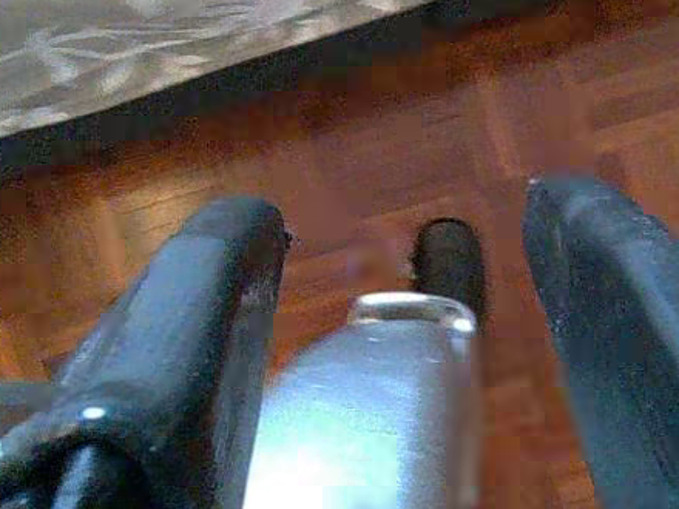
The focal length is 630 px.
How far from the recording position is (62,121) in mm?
501

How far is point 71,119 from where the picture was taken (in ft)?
1.778

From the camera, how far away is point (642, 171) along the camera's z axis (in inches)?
24.38

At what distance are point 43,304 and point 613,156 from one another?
0.662m

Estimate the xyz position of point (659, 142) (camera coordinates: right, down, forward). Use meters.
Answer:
(0.336, -0.117, 0.618)

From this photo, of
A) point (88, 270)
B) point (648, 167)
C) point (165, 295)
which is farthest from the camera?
point (88, 270)

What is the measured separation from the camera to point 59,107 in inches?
18.90

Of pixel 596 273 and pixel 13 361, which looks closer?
pixel 596 273

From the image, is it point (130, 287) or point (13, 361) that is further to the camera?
point (13, 361)

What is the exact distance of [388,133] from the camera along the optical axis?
66.2 centimetres

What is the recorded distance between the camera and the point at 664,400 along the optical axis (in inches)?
2.32

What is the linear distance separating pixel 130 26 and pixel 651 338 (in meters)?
0.408

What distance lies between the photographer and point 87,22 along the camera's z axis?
15.16 inches

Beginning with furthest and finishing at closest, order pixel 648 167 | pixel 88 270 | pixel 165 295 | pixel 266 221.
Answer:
pixel 88 270
pixel 648 167
pixel 266 221
pixel 165 295

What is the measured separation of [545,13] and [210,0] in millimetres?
377

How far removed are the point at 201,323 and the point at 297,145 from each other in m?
0.627

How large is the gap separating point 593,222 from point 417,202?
590 millimetres

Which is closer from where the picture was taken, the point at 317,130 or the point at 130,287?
the point at 130,287

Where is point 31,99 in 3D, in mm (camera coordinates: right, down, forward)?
(-219, -111, 460)

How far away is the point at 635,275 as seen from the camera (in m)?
0.064

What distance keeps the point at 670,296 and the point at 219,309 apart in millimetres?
47

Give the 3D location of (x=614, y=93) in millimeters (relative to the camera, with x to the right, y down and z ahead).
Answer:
(286, -168, 617)

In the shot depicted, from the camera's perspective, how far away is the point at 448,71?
2.103 feet
